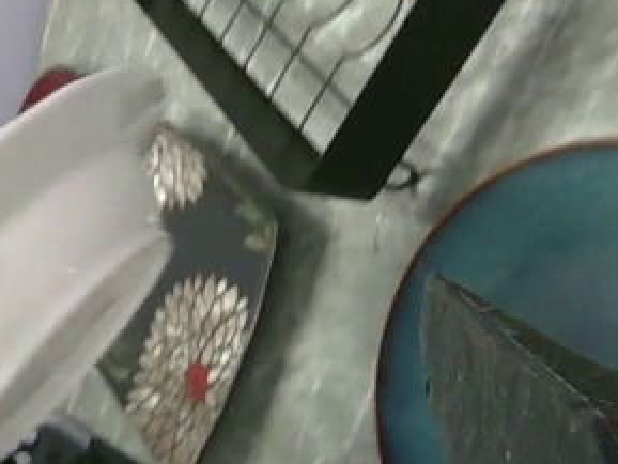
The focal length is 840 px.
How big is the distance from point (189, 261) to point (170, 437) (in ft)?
0.38

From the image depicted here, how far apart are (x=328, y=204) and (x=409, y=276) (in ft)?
0.34

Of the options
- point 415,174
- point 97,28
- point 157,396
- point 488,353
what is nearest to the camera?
point 488,353

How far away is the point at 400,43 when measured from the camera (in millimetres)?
365

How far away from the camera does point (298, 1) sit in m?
0.51

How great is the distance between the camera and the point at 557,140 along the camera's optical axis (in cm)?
37.9

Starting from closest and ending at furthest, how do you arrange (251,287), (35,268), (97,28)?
(35,268), (251,287), (97,28)

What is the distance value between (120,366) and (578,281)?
36.3cm

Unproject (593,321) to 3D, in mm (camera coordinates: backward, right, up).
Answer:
(-348, 111, -35)

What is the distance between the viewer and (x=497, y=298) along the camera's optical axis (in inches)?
14.84

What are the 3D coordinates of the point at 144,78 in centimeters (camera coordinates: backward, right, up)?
(-26.6, -5.3, 5.0)

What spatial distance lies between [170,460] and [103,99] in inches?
13.50

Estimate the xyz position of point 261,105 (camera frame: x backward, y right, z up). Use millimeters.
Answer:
(-470, -27, 71)

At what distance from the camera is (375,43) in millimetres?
451

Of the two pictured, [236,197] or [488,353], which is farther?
[236,197]

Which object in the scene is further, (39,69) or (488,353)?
(39,69)

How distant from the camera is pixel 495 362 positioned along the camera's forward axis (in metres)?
0.11

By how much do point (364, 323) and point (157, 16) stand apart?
23.9 centimetres

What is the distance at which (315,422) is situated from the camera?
0.48 meters

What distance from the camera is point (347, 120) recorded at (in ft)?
1.25

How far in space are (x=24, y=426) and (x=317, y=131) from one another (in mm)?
245

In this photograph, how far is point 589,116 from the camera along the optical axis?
1.208 feet

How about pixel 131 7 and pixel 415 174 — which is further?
pixel 131 7
